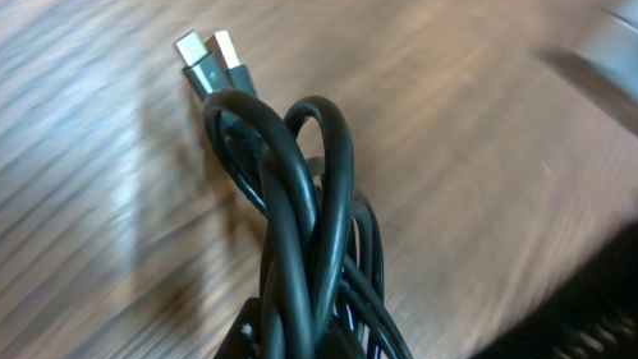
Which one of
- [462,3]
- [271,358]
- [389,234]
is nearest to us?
[271,358]

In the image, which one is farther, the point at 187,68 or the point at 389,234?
the point at 389,234

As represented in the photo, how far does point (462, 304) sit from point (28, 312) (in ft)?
0.698

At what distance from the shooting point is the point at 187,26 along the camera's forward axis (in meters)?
0.166

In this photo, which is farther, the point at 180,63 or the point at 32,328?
the point at 180,63

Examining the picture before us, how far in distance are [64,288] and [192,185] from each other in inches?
2.24

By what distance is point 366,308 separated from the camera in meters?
0.138

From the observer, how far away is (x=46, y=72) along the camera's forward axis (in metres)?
0.138

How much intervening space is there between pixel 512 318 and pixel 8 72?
0.291 m

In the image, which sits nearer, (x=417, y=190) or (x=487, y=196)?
(x=417, y=190)

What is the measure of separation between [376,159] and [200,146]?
92mm

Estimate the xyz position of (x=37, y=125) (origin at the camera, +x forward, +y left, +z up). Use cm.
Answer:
(13.6, 9.6, 1.8)

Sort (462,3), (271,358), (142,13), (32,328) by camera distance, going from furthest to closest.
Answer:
1. (462,3)
2. (142,13)
3. (32,328)
4. (271,358)

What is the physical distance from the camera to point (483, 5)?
271mm

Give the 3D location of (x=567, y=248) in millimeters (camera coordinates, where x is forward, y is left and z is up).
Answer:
(305, -177, -49)

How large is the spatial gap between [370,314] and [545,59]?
25.6cm

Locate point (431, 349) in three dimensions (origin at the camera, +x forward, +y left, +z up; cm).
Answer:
(22.9, -6.1, -9.2)

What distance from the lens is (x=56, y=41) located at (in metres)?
0.140

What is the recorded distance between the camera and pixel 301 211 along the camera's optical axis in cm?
8.2

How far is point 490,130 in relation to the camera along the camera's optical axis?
0.266 meters

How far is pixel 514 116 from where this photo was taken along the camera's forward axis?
0.281 m

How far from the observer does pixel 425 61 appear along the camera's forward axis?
0.782ft
